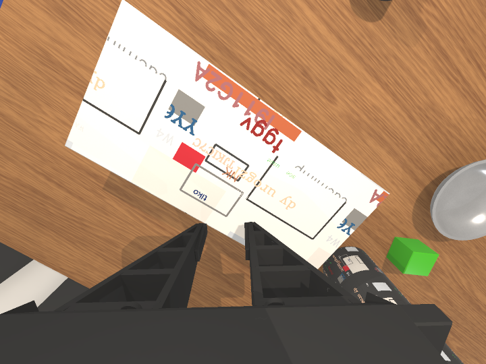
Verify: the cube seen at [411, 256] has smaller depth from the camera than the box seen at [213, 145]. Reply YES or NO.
NO.

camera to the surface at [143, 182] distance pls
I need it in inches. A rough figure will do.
The z-distance from the camera to the surface at [143, 182] is 5 inches.

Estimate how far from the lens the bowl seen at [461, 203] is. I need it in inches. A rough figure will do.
The distance from the camera to the bowl seen at [461, 203] is 8 inches.

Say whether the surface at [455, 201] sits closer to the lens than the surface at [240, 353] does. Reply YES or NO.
NO.

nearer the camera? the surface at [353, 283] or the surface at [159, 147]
The nearer to the camera, of the surface at [353, 283] and the surface at [159, 147], is the surface at [159, 147].

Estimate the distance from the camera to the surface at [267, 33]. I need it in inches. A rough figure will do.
The scene depth at the surface at [267, 33] is 7 inches.

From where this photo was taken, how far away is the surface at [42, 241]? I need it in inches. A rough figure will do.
The surface at [42, 241] appears at a camera distance of 9 inches.

